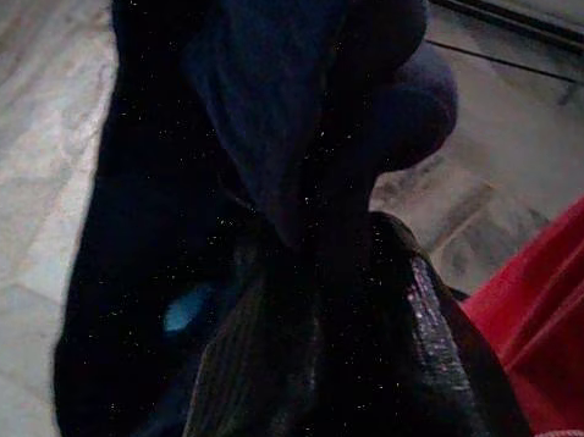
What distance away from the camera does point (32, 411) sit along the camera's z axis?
711 millimetres

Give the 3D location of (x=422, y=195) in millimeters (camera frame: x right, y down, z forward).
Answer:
(255, -44, 967)

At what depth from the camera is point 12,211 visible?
2.808ft

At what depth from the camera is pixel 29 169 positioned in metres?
0.898

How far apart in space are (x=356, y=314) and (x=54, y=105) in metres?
1.054

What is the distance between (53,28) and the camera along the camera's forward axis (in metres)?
1.078

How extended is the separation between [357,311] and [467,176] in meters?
1.007

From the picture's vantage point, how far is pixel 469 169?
1.013 metres

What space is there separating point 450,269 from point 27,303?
71.2 cm

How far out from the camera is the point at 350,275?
0.064 metres

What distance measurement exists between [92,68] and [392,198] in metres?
0.678

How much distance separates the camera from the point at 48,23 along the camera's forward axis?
1.085m

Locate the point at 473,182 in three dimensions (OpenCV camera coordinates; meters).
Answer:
(0.367, -0.073, 0.998)

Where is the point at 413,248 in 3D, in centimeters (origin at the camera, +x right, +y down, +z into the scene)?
(1.6, 0.4, 6.6)

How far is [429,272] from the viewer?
2.51 inches

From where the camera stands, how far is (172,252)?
0.112 meters

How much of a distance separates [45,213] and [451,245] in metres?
0.728

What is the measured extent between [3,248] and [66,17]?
0.575 m
